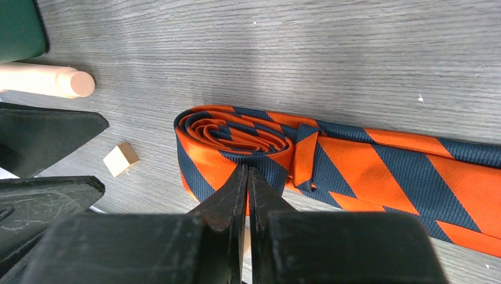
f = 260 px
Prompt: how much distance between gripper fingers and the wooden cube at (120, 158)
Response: 7.4 in.

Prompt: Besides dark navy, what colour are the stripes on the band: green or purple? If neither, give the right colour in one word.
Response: Orange

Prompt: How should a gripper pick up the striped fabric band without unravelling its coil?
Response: Gently pinch the coiled layers together

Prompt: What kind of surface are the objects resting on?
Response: A grey wood-grain surface

